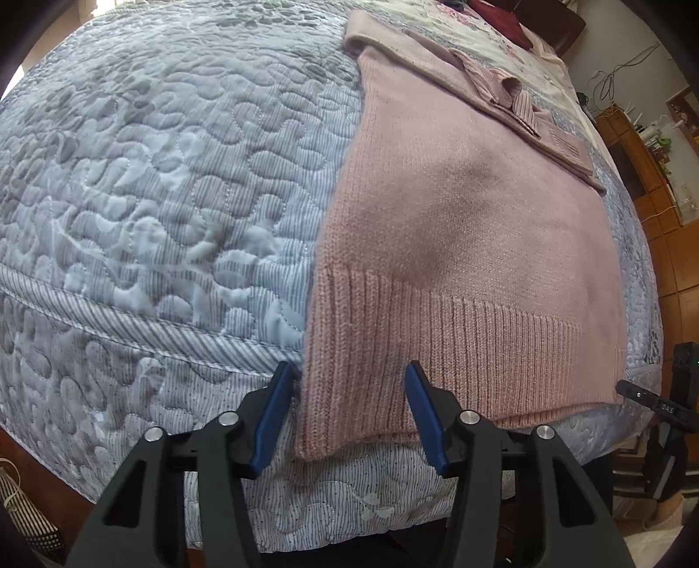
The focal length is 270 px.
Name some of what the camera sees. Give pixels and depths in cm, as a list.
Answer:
- pink knit sweater (462, 227): 15.9 cm
- grey-blue quilted bed cover (153, 184): 10.6 cm

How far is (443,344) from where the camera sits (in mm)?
140

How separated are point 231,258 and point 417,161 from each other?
4.71 inches

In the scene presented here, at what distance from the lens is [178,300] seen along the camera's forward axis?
0.354 ft

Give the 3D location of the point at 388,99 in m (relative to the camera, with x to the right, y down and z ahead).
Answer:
(0.031, -0.160, 0.172)

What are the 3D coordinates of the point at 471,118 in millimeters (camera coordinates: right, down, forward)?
(136, -200, 227)

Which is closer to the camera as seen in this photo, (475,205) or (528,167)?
(475,205)

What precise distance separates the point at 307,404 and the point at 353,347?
0.032 meters

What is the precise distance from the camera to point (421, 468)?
0.410 ft

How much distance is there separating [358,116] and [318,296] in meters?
0.152

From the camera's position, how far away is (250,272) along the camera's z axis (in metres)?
0.123

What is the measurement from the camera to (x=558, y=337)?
0.175 metres

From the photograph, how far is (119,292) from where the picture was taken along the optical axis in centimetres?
9.6

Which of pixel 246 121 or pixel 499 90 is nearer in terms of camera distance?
pixel 246 121

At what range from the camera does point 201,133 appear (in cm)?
12.0

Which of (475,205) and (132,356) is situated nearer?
(132,356)

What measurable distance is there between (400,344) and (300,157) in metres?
0.124

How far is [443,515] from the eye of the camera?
13.3 centimetres
